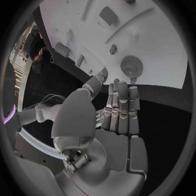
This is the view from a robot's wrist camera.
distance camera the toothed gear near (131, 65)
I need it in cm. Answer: 10.8 cm.
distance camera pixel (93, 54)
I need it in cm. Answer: 15.8 cm.
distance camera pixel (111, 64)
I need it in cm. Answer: 16.4 cm.
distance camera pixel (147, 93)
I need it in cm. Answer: 18.8 cm.
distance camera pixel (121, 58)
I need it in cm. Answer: 12.2 cm.
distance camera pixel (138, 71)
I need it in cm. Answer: 11.1 cm.
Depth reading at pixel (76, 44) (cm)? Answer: 14.5 cm.
